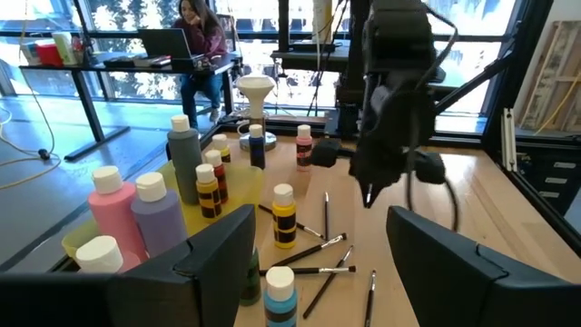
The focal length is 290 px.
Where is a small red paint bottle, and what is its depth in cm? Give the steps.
Position in the image: (212, 154)
Edge pixels: (211, 149), (224, 201)
Size in the image = √((224 - 211)² + (201 - 149)²) = 54 px
Real size ≈ 9.9 cm
Depth = focal length × real size / size in the image = 290 × 9.9 / 54 = 53.2 cm
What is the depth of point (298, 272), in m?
0.405
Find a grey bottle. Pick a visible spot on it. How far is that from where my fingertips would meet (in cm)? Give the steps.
Where the fingertips would meet: pixel (320, 217), depth ≈ 11.0 cm
Grey bottle: pixel (182, 135), depth ≈ 48.5 cm
Forward = object depth - fingertip depth = 48.5 - 11.0 = 37.5 cm
Right of the fingertips ≈ -19.2 cm
Down from the fingertips ≈ -7.0 cm
Total distance = √(forward² + right² + down²) = √(37.5² + (-19.2)² + (-7.0)²) = 42.7 cm
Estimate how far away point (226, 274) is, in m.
0.076
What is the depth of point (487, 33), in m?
2.969
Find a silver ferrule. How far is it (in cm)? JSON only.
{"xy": [338, 239], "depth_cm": 46.2}
